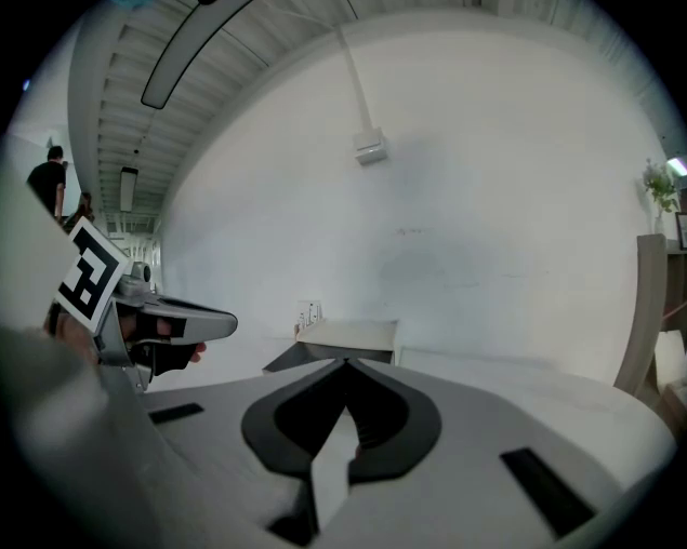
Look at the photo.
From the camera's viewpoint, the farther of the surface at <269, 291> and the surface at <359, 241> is the surface at <269, 291>.
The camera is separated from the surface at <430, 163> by 0.35 m.
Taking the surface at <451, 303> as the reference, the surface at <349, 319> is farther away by 0.12 m.
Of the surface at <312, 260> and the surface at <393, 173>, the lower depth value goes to the surface at <393, 173>.
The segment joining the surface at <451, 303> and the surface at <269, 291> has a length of 0.61 m.
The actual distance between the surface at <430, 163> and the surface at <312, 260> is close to 0.44 m.
